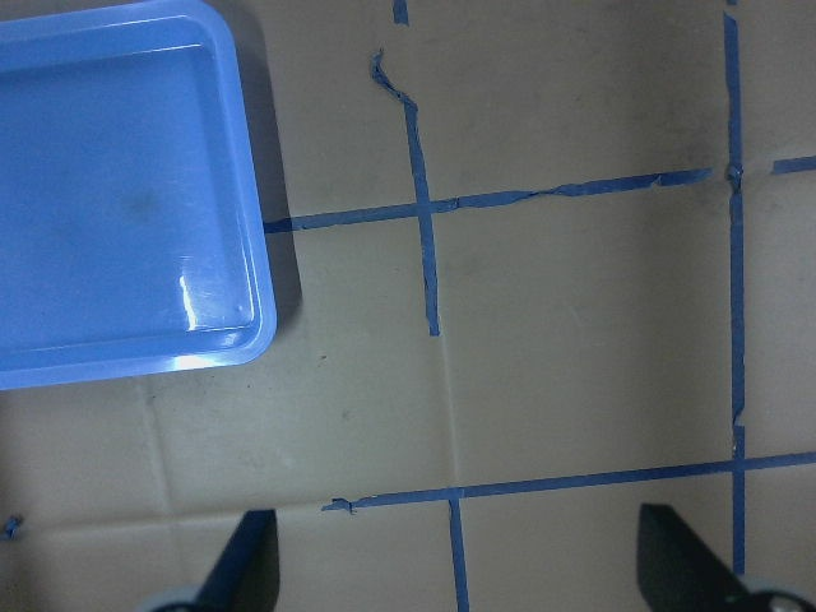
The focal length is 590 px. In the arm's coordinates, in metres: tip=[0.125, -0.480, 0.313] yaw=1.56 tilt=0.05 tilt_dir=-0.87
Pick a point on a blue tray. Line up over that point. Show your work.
Blue tray: pixel (134, 270)
Where the gripper would land: (440, 330)
Gap right in the image: about -0.243 m
Gap up in the image: about 0.050 m
Image right, in the arm's axes = (cos(yaw), sin(yaw)) = (cos(1.56), sin(1.56)) = (0.011, 1.000)
Image up, in the arm's axes = (-sin(yaw), cos(yaw)) = (-1.000, 0.011)
Move = gap right * image right + gap up * image up = -0.243 * (0.011, 1.000) + 0.050 * (-1.000, 0.011) = (-0.053, -0.242) m
New position = tip + move = (0.125, -0.480) + (-0.053, -0.242) = (0.072, -0.722) m
Distance to move = sqrt((-0.053)^2 + (-0.242)^2) = 0.248 m
Lined up before the move (within 0.02 m)? 0.248 >= 0.02, so no
